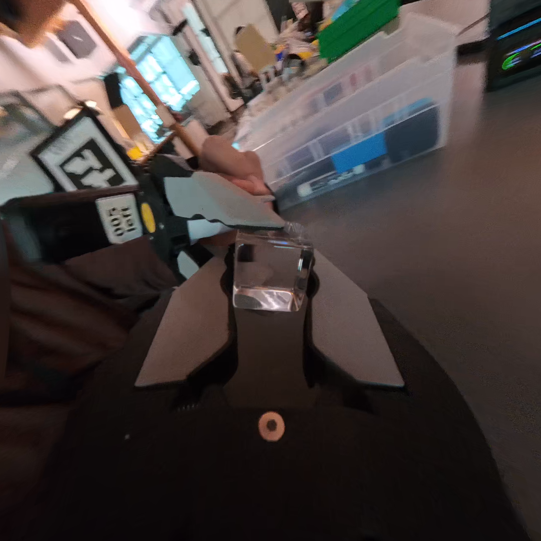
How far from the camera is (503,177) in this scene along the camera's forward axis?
0.655ft

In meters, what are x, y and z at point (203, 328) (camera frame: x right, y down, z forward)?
(-0.023, 0.020, 0.079)

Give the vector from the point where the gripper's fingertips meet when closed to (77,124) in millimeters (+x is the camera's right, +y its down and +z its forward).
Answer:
(-561, -410, 507)

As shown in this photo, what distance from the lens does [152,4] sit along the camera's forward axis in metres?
4.533

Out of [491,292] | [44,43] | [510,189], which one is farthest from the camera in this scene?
[44,43]

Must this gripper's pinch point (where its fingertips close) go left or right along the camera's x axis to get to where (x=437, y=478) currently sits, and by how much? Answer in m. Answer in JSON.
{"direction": "right", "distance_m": 0.032}

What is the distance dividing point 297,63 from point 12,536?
1743 mm

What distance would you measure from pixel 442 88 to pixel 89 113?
857 millimetres

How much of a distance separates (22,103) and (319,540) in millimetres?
5803

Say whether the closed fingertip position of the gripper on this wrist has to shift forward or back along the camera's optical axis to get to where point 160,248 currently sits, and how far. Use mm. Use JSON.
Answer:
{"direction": "forward", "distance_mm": 45}

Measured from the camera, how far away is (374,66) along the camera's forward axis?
35.8 centimetres

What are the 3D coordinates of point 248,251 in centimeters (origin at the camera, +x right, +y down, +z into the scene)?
(-1.0, -0.8, 9.9)

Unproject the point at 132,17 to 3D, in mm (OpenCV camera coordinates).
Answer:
(-2674, -4919, 4410)

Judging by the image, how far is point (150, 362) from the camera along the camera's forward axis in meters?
0.067

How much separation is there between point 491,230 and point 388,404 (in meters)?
0.196

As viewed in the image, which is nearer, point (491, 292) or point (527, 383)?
point (527, 383)

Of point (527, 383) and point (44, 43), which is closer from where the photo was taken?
point (527, 383)

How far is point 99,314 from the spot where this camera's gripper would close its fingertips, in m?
0.378

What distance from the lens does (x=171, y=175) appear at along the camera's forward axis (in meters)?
0.146

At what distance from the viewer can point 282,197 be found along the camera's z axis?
347 mm

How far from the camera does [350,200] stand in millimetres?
292

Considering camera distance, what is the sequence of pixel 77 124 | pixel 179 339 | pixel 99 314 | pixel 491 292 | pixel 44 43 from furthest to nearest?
pixel 44 43 → pixel 77 124 → pixel 99 314 → pixel 491 292 → pixel 179 339

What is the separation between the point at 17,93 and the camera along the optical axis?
3386mm

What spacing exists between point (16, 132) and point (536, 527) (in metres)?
5.549

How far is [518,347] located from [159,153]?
2822mm

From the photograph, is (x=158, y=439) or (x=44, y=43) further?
(x=44, y=43)

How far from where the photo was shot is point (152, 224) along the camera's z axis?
194 mm
